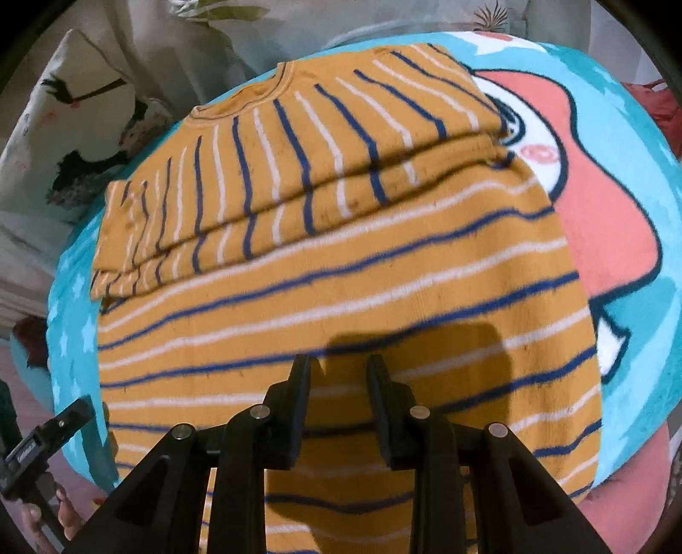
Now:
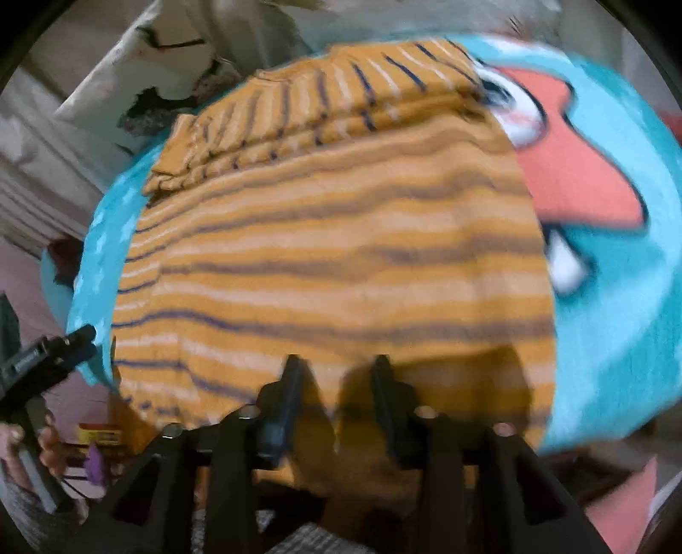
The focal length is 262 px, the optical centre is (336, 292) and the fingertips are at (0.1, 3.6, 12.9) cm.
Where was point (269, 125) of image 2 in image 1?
[226, 198]
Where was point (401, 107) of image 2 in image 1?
[416, 161]
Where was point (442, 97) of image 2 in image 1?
[466, 141]
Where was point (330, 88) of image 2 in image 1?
[300, 130]
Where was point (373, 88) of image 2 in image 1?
[366, 129]
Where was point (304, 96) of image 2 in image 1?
[265, 145]
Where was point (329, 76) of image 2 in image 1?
[292, 110]
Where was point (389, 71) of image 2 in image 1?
[379, 99]
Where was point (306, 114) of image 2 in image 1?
[277, 177]
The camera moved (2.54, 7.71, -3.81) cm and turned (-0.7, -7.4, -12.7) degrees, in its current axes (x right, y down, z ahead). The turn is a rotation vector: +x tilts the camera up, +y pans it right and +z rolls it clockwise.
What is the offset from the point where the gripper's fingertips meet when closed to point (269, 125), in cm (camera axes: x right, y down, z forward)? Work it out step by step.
In image 1: (226, 198)
Lens distortion: too large to triangulate
Depth by eye ≈ 20.1 cm
Right of the camera ≈ -6.3 cm
Down from the camera ≈ -15.4 cm
From the fingertips = (right, down, depth) - fingertips = (-6.3, -15.4, 20.1) - (0.1, 3.6, 12.9) = (-6.4, -19.0, 7.2) cm
Would closing now pinch that exact spot? no
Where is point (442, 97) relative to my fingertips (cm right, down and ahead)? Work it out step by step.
In image 1: (466, 141)
Lens distortion: large, but it mostly cancels out here
Without the rotation = (466, 141) rotated by (0.7, 7.4, 12.7) degrees = (547, 163)
Disparity in x = 547 - 442 = 105 px
Pixels from centre = 547 - 336 = 211 px
Depth = (focal length * move right - pixels from centre * move ahead) / disparity = (262 * 2.54 - 211 * (-3.81)) / 105 = (665.48 - (-803.91)) / 105 = 1469.39 / 105 = 14.0 cm
Right of the camera ≈ 7.7 cm
Down from the camera ≈ -14.2 cm
From the fingertips = (right, down, depth) - fingertips = (7.7, -14.2, 14.0) - (0.1, 3.6, 12.9) = (7.6, -17.8, 1.1) cm
Would closing now pinch that exact spot? no
